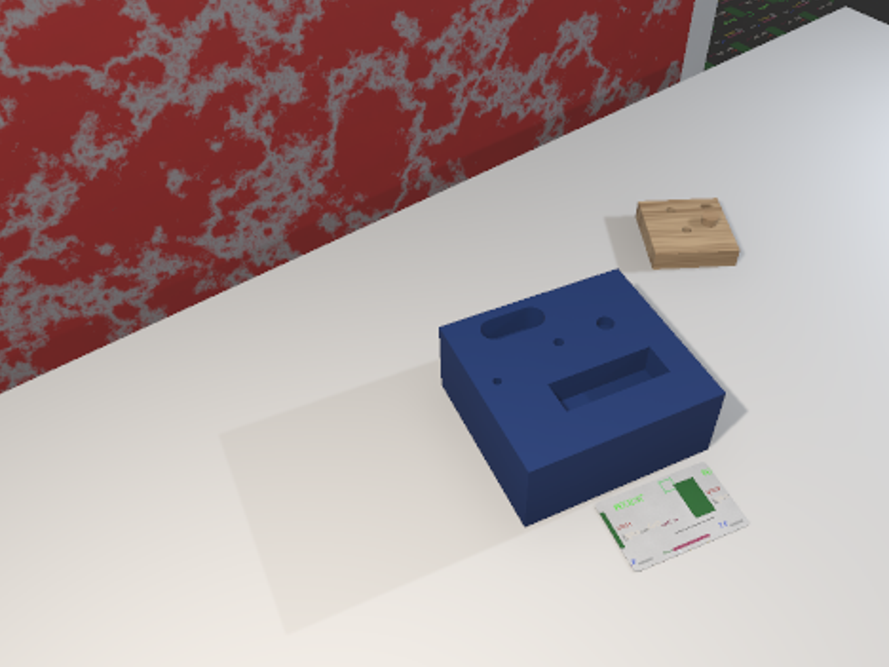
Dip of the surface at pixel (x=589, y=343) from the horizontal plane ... 0 degrees
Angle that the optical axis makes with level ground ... 46 degrees
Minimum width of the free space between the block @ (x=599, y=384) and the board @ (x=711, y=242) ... 8.0 cm
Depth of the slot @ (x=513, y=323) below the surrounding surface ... 2.1 cm
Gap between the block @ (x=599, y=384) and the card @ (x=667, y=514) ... 0.4 cm
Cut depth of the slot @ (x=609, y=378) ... 2.3 cm
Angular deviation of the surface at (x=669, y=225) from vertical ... 90 degrees
